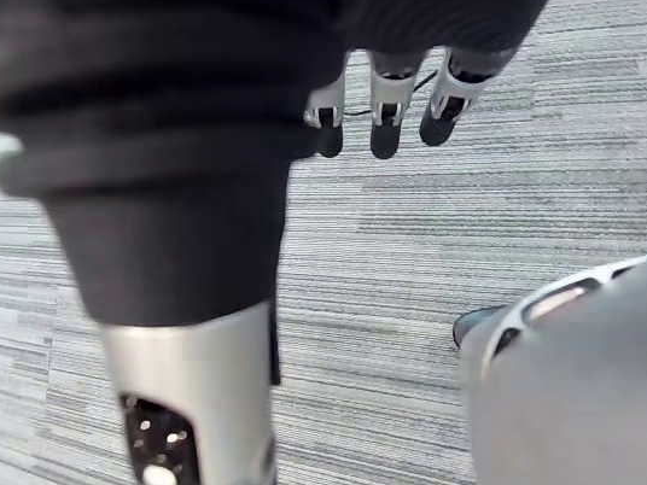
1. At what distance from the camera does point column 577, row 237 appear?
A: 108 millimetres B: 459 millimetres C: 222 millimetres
B
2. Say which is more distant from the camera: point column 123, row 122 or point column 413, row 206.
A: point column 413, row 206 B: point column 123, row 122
A
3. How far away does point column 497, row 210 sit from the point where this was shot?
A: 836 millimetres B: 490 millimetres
B
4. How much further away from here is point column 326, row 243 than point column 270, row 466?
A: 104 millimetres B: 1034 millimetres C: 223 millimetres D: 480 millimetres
D
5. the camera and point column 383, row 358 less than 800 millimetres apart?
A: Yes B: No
A
